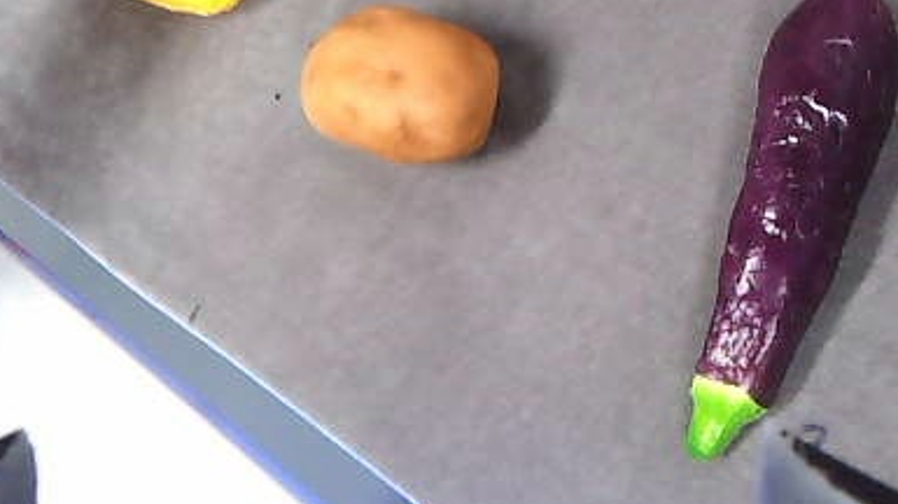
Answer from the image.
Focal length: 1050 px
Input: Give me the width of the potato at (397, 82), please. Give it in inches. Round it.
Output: around 2 in
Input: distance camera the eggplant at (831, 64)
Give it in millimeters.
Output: around 350 mm
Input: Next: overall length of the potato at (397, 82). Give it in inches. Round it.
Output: around 3 in
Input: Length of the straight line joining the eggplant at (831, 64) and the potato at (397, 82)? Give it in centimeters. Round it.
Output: around 16 cm
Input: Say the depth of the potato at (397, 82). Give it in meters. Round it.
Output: around 0.41 m
